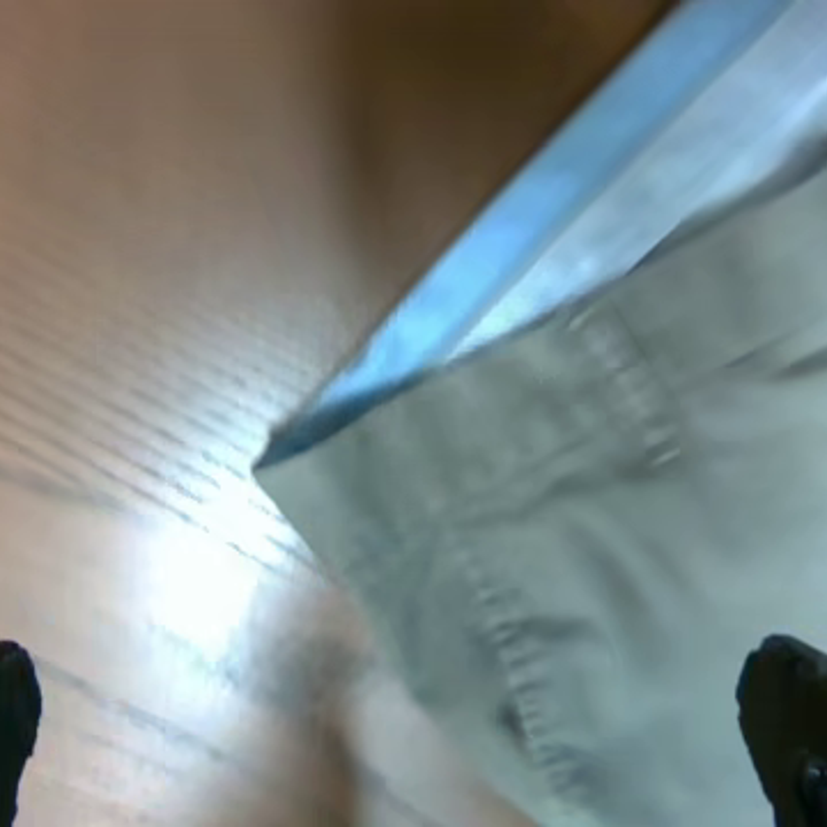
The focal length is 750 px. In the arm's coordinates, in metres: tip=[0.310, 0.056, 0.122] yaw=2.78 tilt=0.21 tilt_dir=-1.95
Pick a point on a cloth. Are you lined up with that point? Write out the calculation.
Cloth: pixel (786, 444)
Going straight down, the gripper lands at: (387, 421)
Error right in the picture ≈ 0.120 m
Error up in the picture ≈ -0.005 m
Picture right, in the arm's axes = (cos(yaw), sin(yaw)) = (cos(2.78), sin(2.78)) = (-0.935, 0.354)
Picture up, in the arm's axes = (-sin(yaw), cos(yaw)) = (-0.354, -0.935)
Move = error right · picture right + error up · picture up = 0.120 · (-0.935, 0.354) + (-0.005) · (-0.354, -0.935) = (-0.110, 0.047) m
Goal = tip + move = (0.310, 0.056) + (-0.110, 0.047) = (0.200, 0.103) m
Length of the move = √((-0.110)² + 0.047²) = 0.120 m
Lined up (within 0.02 m)? 0.120 ≥ 0.02, so no
